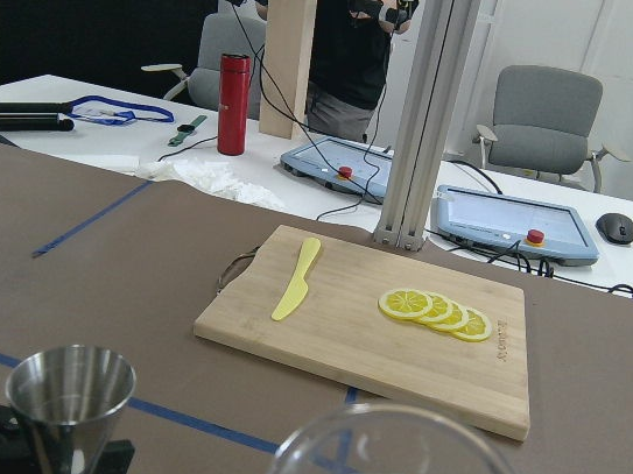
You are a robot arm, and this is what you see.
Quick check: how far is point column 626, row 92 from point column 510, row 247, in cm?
180

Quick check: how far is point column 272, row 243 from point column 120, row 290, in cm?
19

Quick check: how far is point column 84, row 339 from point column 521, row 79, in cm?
211

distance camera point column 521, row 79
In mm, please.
2191

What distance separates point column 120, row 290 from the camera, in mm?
603

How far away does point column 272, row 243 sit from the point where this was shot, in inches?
27

